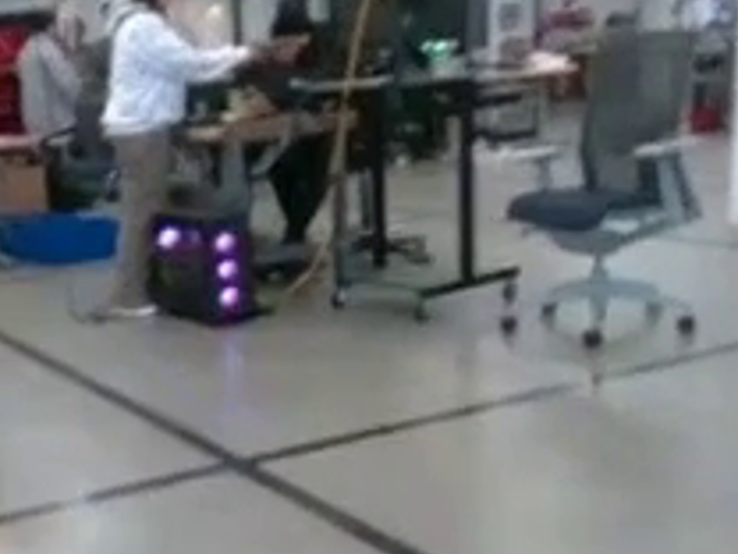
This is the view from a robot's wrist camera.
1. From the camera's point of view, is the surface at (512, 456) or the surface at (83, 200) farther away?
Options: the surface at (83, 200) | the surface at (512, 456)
the surface at (83, 200)
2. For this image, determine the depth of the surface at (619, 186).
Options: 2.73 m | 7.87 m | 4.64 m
4.64 m
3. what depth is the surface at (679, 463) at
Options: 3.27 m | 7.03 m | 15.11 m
3.27 m
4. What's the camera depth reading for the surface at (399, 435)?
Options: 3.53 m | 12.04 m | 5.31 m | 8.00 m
3.53 m
